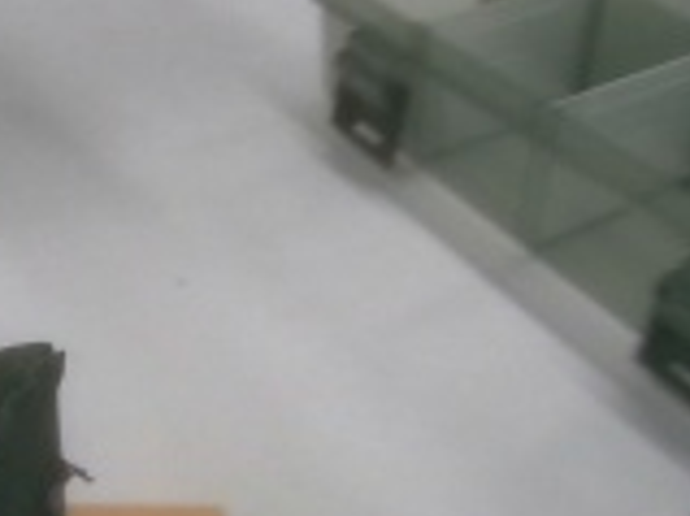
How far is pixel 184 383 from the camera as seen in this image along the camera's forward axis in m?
0.209

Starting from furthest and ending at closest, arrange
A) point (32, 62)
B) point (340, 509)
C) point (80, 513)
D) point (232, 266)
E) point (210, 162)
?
1. point (32, 62)
2. point (210, 162)
3. point (232, 266)
4. point (340, 509)
5. point (80, 513)

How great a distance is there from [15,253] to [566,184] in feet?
0.457

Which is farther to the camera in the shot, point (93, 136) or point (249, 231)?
point (93, 136)

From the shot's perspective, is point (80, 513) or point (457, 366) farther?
point (457, 366)

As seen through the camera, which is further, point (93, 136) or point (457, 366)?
point (93, 136)

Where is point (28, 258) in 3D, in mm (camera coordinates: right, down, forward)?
(-83, 0, 242)

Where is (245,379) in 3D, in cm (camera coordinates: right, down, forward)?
(-2.3, 2.8, 21.1)

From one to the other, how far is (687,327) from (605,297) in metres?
0.035

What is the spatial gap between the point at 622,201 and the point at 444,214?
0.210ft

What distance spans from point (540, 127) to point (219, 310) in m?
0.086

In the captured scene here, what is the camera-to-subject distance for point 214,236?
25.1 cm

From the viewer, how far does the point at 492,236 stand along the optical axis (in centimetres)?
25.2

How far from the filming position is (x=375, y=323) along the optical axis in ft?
0.740

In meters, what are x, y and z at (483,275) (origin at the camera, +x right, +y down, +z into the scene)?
(0.035, 0.005, 0.240)

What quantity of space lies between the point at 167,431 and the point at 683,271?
0.111 meters

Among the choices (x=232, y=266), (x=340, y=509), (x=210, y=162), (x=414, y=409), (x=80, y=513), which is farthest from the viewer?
(x=210, y=162)

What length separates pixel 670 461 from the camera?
19.5cm

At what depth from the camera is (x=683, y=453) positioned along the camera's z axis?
7.75 inches

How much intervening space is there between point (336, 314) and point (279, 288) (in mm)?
17

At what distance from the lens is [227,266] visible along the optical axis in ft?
0.790

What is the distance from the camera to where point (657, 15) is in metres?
0.266

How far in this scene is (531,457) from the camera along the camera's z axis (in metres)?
0.195
